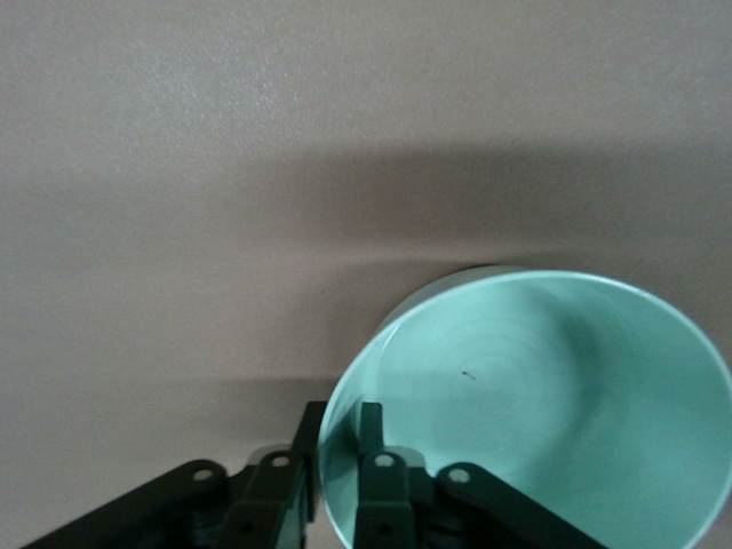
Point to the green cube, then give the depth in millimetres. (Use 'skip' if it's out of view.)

skip

Please report the distance between the lens and the bowl at column 549, row 400. Measure in millimetres. (Use 'skip' if it's out of view.)

From the viewpoint of this photo, the bowl at column 549, row 400 is 168 millimetres away.

Estimate the distance that separates point column 200, row 337 and point column 130, row 264. Measure in millimetres.

The direct distance between point column 200, row 337 and point column 130, row 264 works out to 35 millimetres.

